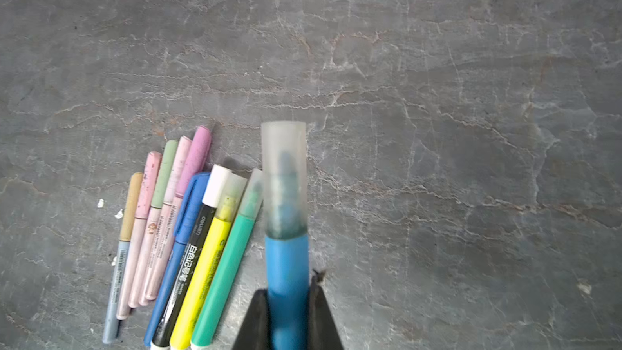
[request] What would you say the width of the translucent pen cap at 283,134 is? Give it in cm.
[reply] Looks like 1.4 centimetres.
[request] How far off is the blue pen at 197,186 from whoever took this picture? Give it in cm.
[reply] I'd estimate 22.3 centimetres.
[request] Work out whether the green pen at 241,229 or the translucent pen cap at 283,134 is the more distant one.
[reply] Probably the green pen.
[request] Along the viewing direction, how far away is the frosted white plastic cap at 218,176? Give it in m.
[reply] Around 0.217 metres.
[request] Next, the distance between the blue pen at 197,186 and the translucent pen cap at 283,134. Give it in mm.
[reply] Around 158 millimetres.
